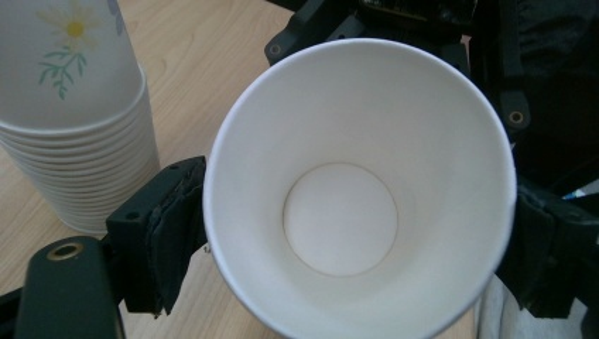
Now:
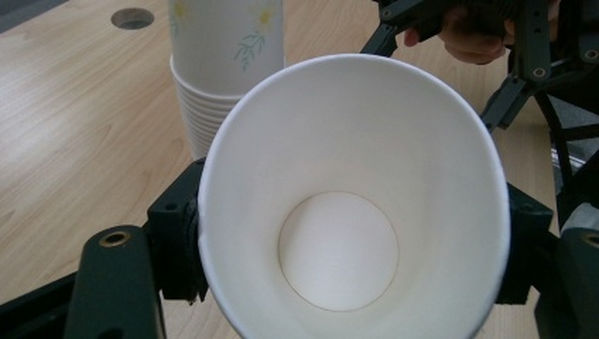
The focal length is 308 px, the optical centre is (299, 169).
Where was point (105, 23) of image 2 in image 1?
out of view
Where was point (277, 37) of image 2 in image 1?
[111, 54]
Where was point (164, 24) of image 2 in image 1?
hidden
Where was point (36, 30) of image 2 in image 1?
out of view
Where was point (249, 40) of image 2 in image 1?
[56, 58]
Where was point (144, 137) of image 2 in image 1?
out of view
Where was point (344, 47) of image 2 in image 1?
[256, 59]
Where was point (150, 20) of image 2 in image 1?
hidden
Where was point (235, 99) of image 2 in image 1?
[60, 134]
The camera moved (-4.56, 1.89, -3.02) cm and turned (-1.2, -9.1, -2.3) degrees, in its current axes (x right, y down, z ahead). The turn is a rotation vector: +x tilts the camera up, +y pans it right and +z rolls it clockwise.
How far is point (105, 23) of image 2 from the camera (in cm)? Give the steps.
Match in image 1: out of view, so can't triangulate
Depth ≈ 36.4 cm
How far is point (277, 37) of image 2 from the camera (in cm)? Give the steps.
Match in image 1: (111, 54)
Lens distortion: small
Without the rotation = (111, 54) rotated by (1.2, 9.1, 2.3) degrees = (176, 50)
Disparity in x = 176 − 277 = -101 px
Pixels from centre = 176 − 299 = -123 px
Depth = (focal length × move right − pixels from centre × move ahead) ÷ disparity = (308 × (-4.56) − (-123) × (-3.02)) ÷ (-101) = (-1404.48 − 371.46) ÷ (-101) = -1775.94 ÷ (-101) = 17.6 cm
